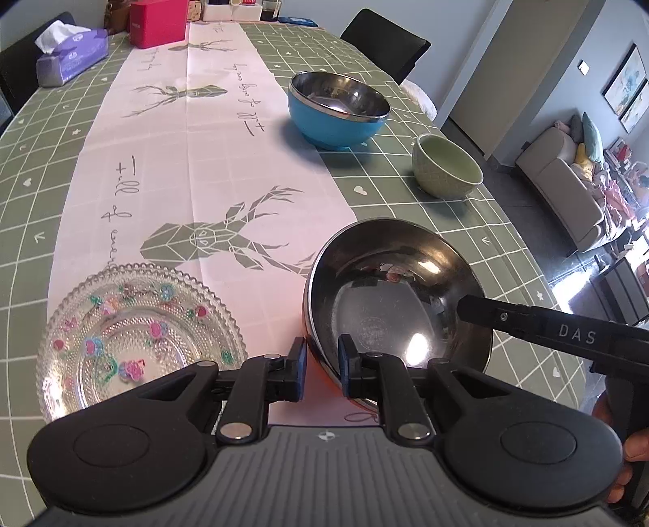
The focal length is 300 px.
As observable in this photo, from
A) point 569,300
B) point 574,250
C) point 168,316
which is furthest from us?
point 574,250

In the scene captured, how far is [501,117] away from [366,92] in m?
2.389

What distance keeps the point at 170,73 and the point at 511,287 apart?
0.617m

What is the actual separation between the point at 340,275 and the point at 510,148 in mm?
2625

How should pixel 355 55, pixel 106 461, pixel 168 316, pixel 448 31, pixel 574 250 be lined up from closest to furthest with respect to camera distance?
pixel 106 461 < pixel 168 316 < pixel 355 55 < pixel 448 31 < pixel 574 250

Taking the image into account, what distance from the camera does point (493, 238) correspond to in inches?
14.06

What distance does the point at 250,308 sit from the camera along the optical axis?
0.721ft

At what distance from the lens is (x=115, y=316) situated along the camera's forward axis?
0.553 feet

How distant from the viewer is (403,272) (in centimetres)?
20.3

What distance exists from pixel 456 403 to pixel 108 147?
39.5cm

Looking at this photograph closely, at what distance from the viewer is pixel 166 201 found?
0.251 m

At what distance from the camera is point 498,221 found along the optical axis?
15.22 inches

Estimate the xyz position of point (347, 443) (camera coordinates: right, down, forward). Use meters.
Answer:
(0.004, 0.036, 0.055)

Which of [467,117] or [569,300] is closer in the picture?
[569,300]

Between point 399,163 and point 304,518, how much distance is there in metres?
0.410

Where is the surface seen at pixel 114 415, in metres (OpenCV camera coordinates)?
(-0.051, 0.035, 0.054)

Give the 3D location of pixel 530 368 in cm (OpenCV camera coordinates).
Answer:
(22.1, 10.5, 26.0)

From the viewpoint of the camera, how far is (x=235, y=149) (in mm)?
314

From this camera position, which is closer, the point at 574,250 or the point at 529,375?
the point at 529,375

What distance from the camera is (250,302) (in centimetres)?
22.3

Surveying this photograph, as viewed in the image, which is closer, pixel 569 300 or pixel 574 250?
pixel 569 300

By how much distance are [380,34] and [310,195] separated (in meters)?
0.709

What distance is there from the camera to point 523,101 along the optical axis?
1.725 metres
